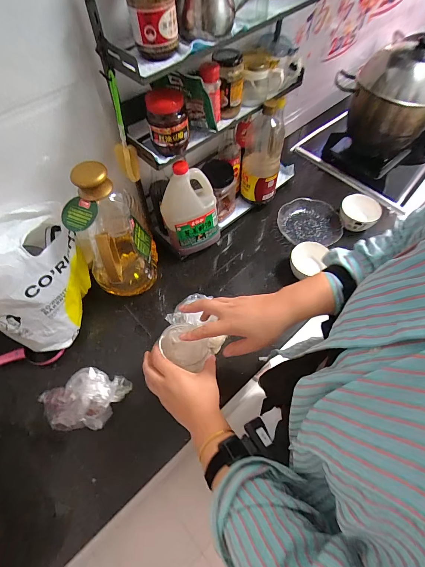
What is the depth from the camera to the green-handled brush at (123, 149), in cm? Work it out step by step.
Edge pixels: (108, 71), (139, 180)
Actual size parallel to the image plane ≈ 23.0 cm
Size in pixels = √((139 − 108)² + (180 − 71)²) = 113 px
Focal length ≈ 290 px
Distance = focal length × actual size ÷ size in pixels = 290 × 23.0 ÷ 113 = 59.0 cm
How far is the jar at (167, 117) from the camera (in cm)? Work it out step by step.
Edge pixels: (161, 88), (173, 156)
Actual size parallel to the image plane ≈ 14.2 cm
Size in pixels = √((173 − 161)² + (156 − 88)²) = 69 px
Distance = focal length × actual size ÷ size in pixels = 290 × 14.2 ÷ 69 = 59.7 cm
